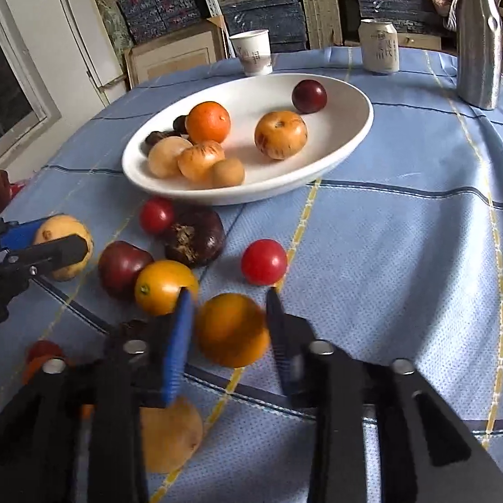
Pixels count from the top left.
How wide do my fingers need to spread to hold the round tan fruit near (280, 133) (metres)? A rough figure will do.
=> 0.04
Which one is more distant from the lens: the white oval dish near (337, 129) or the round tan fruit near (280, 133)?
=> white oval dish
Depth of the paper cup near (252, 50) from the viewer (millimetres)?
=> 414
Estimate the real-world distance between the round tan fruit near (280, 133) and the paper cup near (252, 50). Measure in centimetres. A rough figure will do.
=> 31
